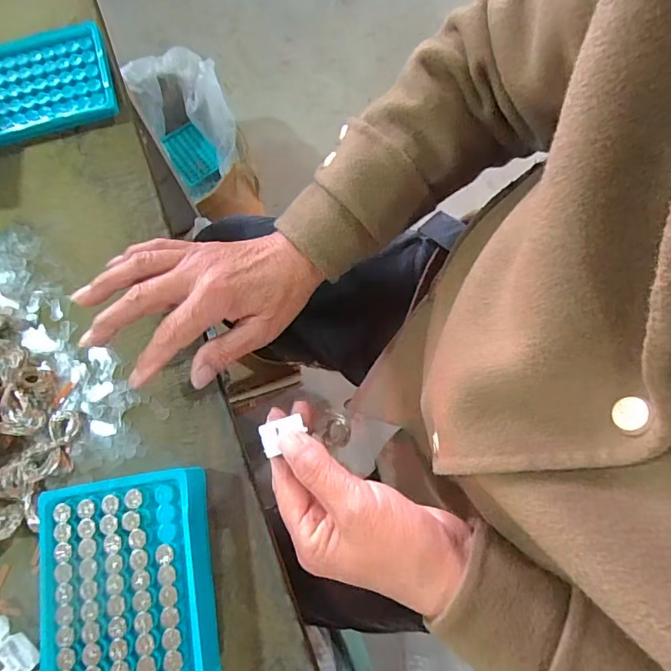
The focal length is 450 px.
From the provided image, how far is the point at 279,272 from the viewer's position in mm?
307

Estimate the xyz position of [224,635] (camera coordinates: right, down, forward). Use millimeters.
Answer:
(-72, 194, 295)

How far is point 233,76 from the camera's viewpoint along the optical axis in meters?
1.211

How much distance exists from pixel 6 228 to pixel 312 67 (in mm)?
1101

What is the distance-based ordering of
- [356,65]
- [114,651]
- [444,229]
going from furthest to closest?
[356,65] → [444,229] → [114,651]

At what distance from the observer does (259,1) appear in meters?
1.256

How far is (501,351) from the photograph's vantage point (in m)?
0.219

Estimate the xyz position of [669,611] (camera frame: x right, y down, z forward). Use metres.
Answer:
(0.115, 0.096, 0.163)

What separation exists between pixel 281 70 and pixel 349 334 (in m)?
1.062

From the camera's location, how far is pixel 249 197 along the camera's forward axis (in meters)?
0.902

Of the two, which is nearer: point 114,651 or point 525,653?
point 525,653

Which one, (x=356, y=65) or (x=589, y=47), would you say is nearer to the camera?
(x=589, y=47)

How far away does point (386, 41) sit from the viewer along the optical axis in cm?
129.6

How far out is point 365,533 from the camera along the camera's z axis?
233mm

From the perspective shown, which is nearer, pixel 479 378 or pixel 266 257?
pixel 479 378

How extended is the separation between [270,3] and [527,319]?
4.699ft

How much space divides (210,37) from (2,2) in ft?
3.226

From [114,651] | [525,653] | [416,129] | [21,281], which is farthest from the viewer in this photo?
[21,281]

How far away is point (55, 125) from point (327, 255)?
26.4 centimetres

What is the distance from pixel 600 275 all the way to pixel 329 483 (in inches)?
6.39

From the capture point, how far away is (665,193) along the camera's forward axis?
0.173 metres

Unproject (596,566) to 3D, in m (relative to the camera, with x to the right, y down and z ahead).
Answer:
(0.100, 0.089, 0.179)

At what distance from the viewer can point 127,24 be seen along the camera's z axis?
123.5cm
